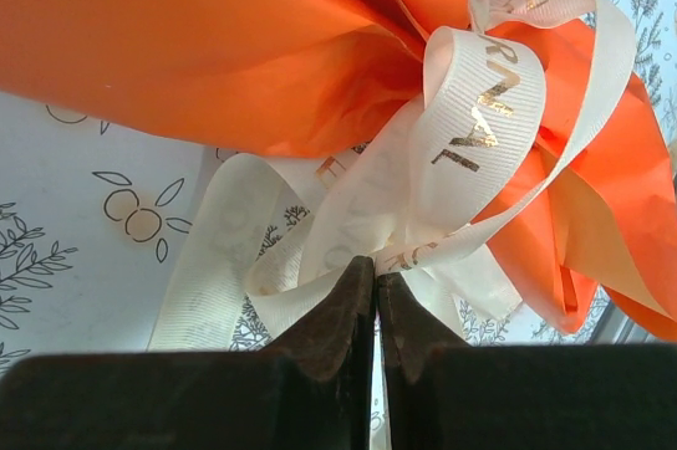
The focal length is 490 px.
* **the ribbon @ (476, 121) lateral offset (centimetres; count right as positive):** 2
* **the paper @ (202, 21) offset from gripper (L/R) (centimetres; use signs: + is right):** -3
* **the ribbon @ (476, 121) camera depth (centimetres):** 10
